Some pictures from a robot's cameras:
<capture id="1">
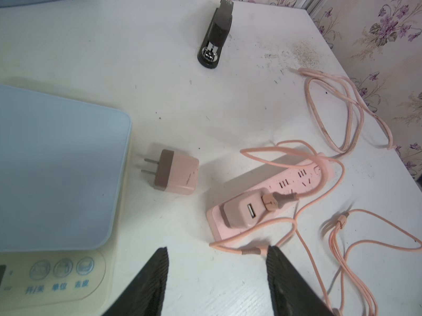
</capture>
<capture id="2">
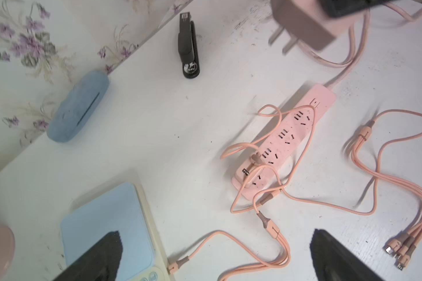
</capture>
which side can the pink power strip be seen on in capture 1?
Right
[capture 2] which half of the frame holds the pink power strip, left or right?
Right
